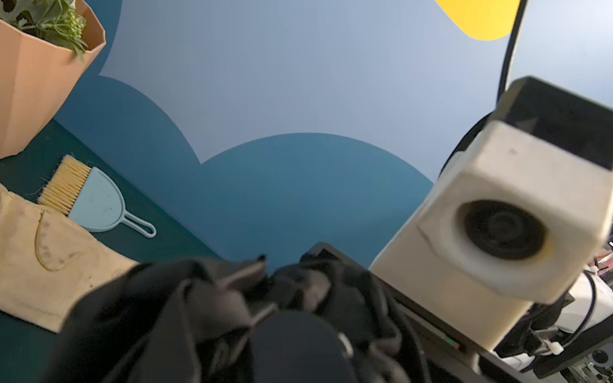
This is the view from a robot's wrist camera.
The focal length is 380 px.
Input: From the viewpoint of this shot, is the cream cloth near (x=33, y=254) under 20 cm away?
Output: nope
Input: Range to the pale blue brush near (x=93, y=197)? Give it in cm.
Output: 50.2 cm
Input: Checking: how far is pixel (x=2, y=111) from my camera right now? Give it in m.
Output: 0.376 m
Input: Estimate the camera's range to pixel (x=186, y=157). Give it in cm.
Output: 63.4 cm
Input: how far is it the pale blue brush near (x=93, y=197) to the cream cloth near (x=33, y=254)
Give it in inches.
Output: 5.0 in
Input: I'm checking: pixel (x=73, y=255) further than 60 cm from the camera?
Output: nope
